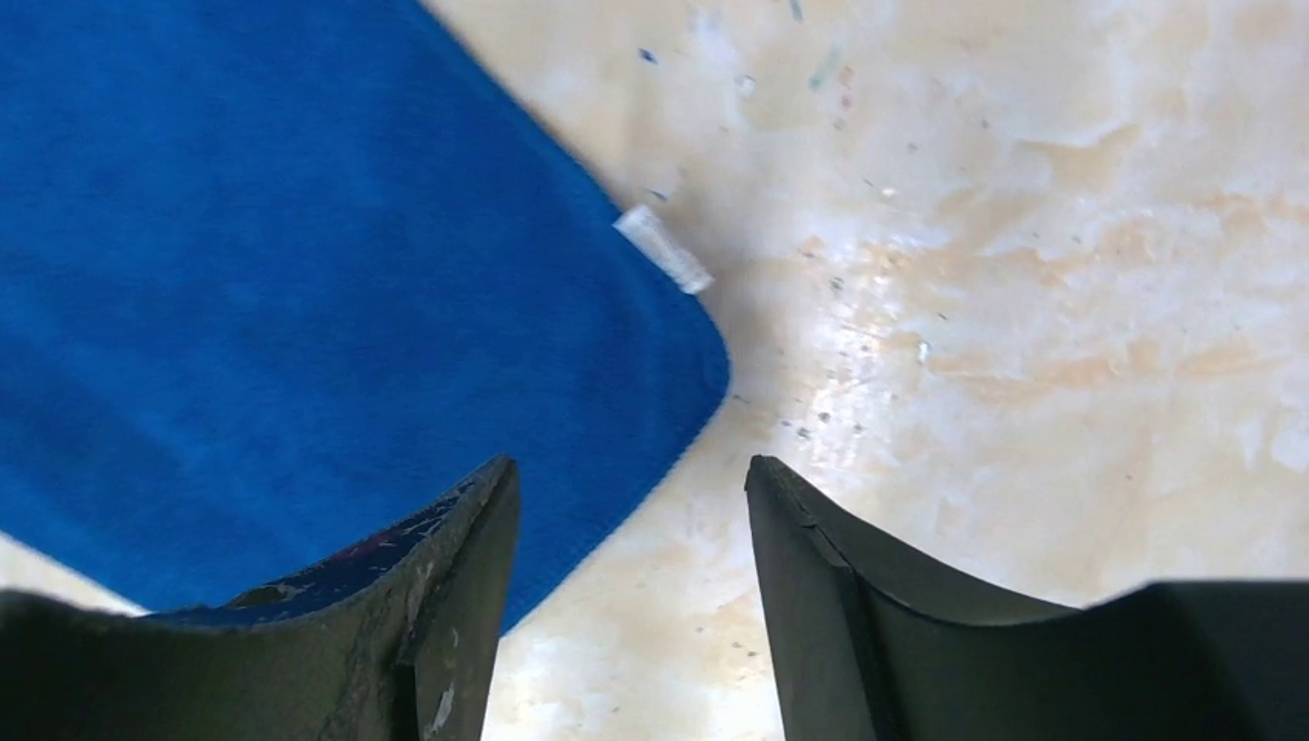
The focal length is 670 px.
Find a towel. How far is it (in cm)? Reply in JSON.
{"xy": [334, 301], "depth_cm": 18.9}
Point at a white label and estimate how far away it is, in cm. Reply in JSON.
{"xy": [638, 224], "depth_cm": 17.8}
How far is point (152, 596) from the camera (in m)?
0.213
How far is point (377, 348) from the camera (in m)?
0.191
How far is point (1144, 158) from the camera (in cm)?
16.4
